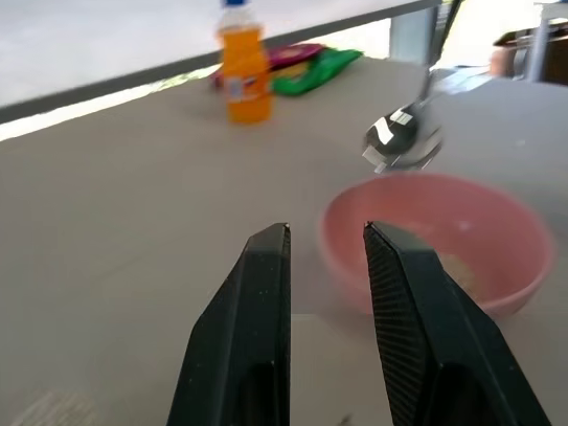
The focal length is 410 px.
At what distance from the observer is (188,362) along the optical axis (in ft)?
0.201

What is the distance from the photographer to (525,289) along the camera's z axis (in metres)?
0.198

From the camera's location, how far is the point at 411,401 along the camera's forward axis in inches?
2.57

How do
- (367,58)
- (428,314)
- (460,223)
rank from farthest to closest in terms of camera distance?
(367,58) > (460,223) > (428,314)

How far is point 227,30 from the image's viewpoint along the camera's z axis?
19.52 inches

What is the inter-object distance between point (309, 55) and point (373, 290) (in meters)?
0.651

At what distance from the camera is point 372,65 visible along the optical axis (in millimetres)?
748

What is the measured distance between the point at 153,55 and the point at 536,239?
800 millimetres

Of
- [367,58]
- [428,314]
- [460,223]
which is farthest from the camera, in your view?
[367,58]

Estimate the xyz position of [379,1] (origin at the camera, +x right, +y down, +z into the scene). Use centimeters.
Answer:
(29.4, -65.4, 125.3)

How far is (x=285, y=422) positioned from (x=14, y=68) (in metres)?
0.823

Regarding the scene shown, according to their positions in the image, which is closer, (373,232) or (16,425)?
(373,232)

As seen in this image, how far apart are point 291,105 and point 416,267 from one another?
0.561 meters

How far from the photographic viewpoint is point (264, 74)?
0.529m

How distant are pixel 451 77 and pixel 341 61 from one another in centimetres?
18.3

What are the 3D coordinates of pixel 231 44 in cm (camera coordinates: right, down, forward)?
(-6.3, -20.6, 50.1)

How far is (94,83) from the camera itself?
782mm

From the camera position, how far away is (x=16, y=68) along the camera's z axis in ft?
2.279

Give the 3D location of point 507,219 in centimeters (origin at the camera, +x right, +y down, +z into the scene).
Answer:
(15.2, 0.4, 27.6)

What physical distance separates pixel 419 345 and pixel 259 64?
0.505 m

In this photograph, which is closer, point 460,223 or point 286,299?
point 286,299

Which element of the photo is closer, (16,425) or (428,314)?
(428,314)

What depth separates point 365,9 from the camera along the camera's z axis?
1.226 m
